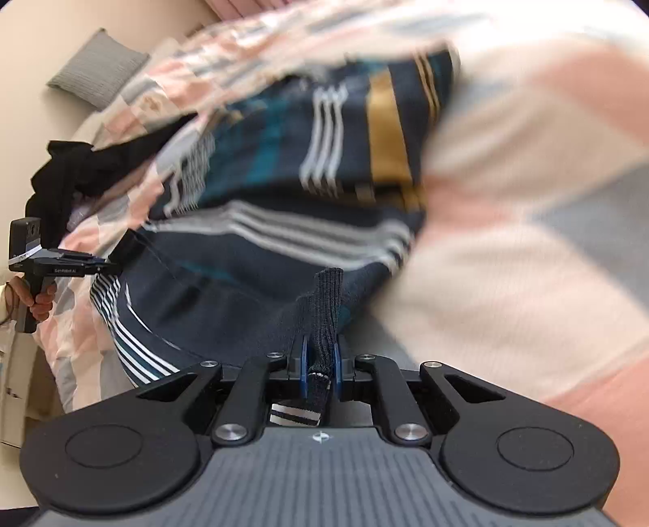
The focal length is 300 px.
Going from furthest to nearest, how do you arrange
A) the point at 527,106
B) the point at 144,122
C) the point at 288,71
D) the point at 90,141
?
1. the point at 90,141
2. the point at 144,122
3. the point at 288,71
4. the point at 527,106

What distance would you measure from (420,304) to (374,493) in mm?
157

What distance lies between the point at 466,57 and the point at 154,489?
40.6 cm

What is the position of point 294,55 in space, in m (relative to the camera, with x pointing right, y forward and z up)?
(-0.066, 0.522, 0.478)

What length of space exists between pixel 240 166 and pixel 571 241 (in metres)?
0.350

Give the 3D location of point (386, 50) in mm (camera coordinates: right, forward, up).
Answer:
(97, 375, 361)

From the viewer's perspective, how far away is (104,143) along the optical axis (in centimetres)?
77.0

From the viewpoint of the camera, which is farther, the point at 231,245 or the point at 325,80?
the point at 325,80

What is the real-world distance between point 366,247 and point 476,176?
10.7 centimetres

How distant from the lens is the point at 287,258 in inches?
9.96

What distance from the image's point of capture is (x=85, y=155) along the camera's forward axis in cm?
63.3

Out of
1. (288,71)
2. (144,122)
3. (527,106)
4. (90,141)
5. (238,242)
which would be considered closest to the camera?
(527,106)

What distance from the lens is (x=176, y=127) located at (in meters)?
0.632

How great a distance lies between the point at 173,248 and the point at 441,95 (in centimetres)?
35.1

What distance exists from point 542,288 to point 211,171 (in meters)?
0.406

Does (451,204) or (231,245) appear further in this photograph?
(231,245)

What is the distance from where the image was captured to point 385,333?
0.190 metres

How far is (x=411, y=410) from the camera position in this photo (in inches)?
2.58

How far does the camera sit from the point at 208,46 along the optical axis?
0.843m

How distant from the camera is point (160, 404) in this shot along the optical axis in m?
0.062

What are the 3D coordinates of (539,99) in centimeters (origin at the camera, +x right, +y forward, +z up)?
(18.6, 18.0, 15.4)

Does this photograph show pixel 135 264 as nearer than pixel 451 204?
No

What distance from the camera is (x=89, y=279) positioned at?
510 millimetres
